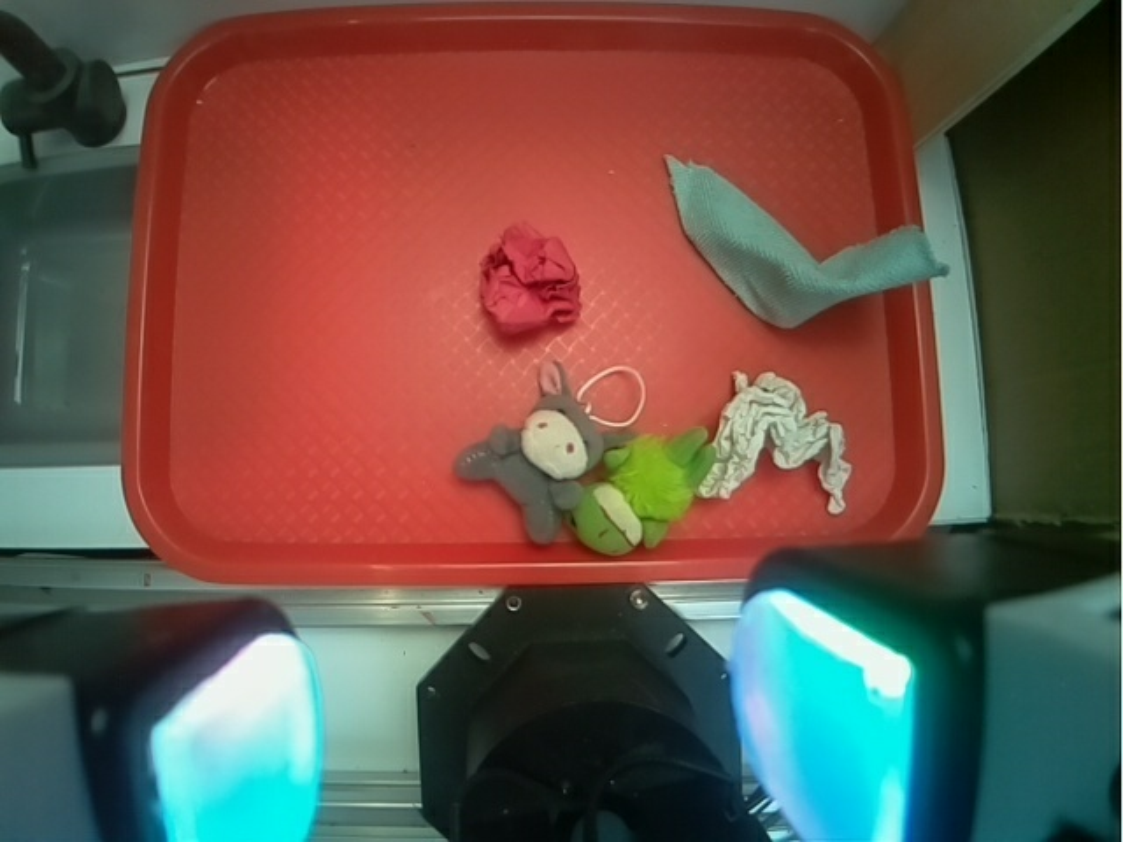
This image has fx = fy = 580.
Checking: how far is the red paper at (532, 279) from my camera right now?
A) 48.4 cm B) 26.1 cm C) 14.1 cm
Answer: B
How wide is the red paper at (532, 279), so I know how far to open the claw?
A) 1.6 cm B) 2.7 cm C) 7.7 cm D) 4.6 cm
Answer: D
